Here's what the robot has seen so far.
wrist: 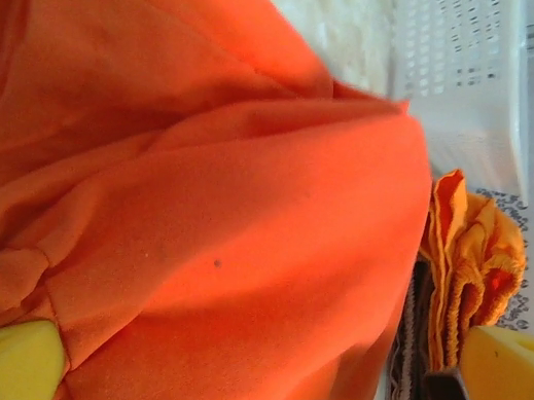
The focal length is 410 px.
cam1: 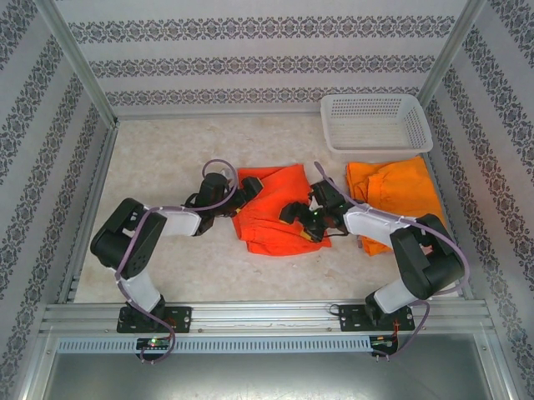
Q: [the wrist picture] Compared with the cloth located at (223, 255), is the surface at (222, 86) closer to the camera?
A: no
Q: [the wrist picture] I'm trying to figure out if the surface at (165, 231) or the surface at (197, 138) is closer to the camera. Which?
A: the surface at (165, 231)
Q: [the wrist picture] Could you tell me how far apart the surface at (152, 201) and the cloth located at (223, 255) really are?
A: about 2.6 cm
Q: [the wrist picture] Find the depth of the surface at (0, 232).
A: about 9.5 cm
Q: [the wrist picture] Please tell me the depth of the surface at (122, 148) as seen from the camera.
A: about 11.9 cm
